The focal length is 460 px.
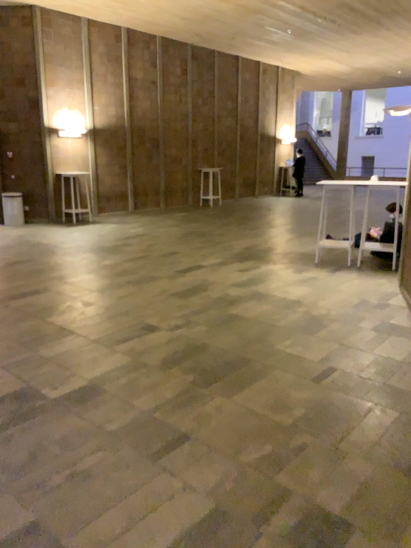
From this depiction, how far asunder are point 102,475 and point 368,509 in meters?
1.28

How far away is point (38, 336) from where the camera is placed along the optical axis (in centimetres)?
409

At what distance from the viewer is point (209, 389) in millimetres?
3168

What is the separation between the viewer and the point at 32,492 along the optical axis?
2201mm

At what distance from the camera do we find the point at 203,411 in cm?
290

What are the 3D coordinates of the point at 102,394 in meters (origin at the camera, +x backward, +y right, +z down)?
(-3.09, -0.69, 0.85)

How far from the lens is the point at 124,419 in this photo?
280cm

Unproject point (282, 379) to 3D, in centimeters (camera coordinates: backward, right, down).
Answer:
(-332, 56, 80)

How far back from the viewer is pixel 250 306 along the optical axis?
16.1 feet

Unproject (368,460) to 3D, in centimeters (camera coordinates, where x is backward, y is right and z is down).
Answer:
(-243, 87, 102)

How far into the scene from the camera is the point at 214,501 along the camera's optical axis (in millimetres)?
2146

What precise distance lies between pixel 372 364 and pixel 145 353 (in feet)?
5.87

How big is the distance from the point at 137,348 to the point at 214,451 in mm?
1502

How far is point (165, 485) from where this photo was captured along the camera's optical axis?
224 cm

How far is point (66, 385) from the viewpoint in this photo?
10.5ft

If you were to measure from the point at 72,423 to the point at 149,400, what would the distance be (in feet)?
1.68

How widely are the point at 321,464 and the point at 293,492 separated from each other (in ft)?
0.90
